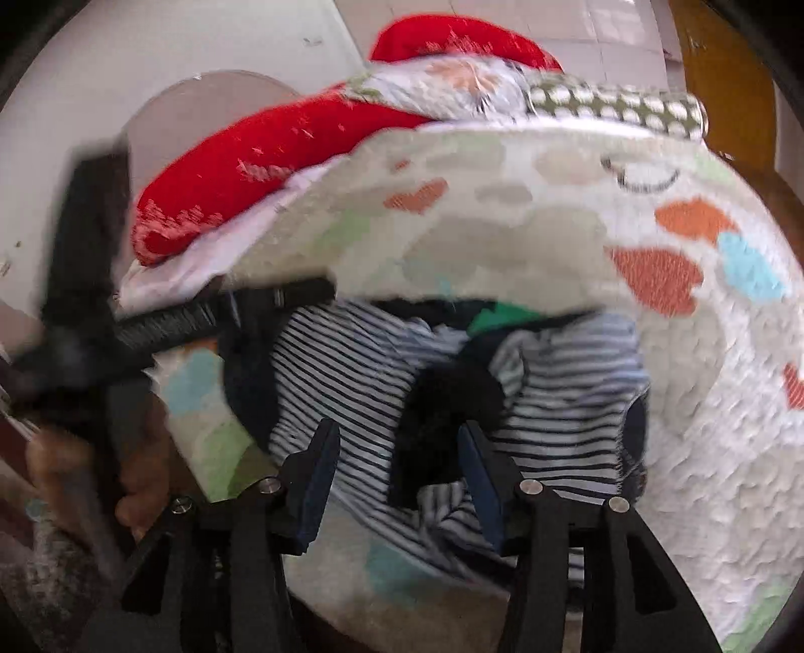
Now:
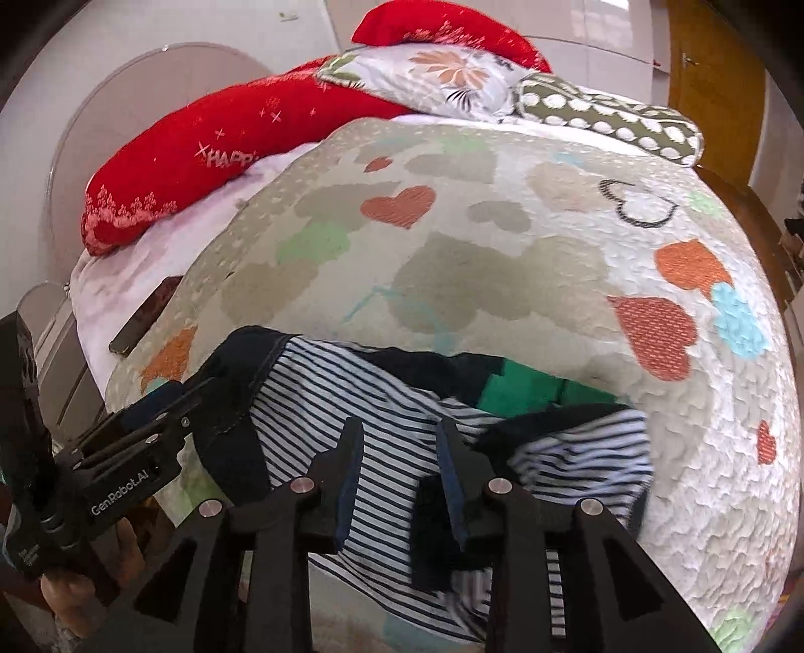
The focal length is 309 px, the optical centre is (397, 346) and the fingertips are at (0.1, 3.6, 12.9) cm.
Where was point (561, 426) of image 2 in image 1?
[540, 329]
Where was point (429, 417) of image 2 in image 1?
[422, 345]
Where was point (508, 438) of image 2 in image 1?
[490, 344]
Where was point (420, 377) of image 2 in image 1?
[418, 315]
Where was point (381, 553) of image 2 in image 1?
[367, 471]
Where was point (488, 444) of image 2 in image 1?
[471, 353]
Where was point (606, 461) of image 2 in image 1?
[591, 365]
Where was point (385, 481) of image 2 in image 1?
[379, 405]
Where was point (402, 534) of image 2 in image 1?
[387, 454]
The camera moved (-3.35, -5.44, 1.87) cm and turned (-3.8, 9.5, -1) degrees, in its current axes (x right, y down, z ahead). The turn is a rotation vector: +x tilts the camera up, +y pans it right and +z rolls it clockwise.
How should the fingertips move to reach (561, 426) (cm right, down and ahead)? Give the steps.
Match in image 1: (540, 329)
Lens distortion: too large to triangulate
Depth by eye ≈ 13.3 cm
Right of the camera ≈ 8.1 cm
Down from the camera ≈ 3.9 cm
Offset = (right, down, depth) - fingertips = (8.1, 3.9, 13.3) - (0.1, 3.6, 12.9) = (8.0, 0.3, 0.4) cm
Between the fingers? no
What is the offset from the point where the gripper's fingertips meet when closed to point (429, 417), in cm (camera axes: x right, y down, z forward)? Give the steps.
Match in image 1: (422, 345)
Lens distortion: small
Corrected for the turn = (422, 345) rotated by (3.8, -9.5, 1) degrees = (371, 324)
Parallax in y = 324 - 417 = -93 px
Pixels from centre = 324 - 346 = -22 px
Depth = (focal length · move down - pixels from centre · move ahead) / parallax = (309 · (-5.44) - (-22) · 1.87) / (-93) = (-1680.96 - (-41.14)) / (-93) = -1639.82 / (-93) = 17.6 cm
Right of the camera = (x - centre x) · depth / focal length = (429 - 397) · 17.6 / 309 = 1.8 cm
Down from the camera = (y - centre y) · depth / focal length = (417 - 346) · 17.6 / 309 = 4.0 cm
Offset = (right, down, depth) - fingertips = (1.8, 4.0, 17.6) - (0.1, 3.6, 12.9) = (1.7, 0.4, 4.7) cm
Between the fingers? no
